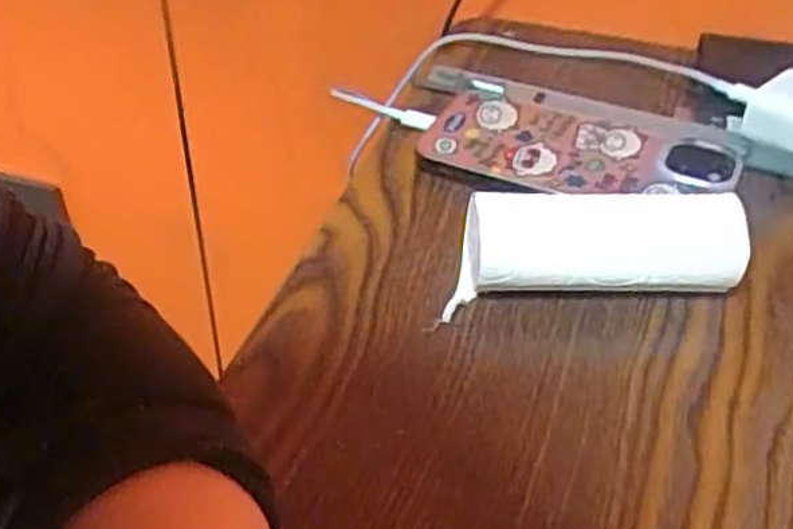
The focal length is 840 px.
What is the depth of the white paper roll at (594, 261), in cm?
33.3
